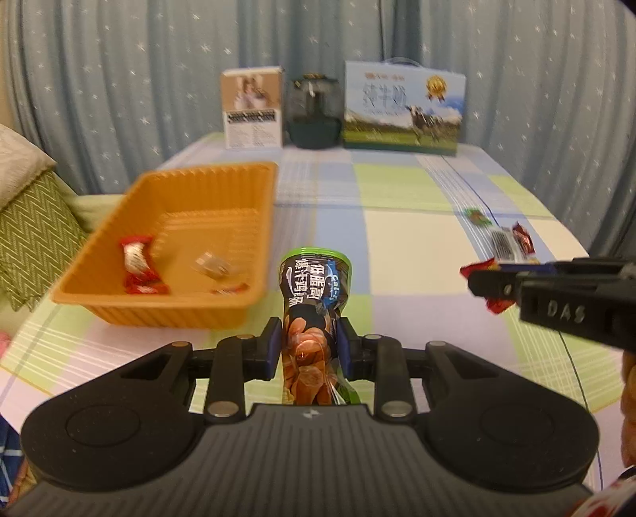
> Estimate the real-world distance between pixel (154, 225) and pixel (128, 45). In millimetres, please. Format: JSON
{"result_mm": 742}
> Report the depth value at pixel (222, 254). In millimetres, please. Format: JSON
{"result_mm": 346}
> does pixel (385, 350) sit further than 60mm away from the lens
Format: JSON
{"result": true}
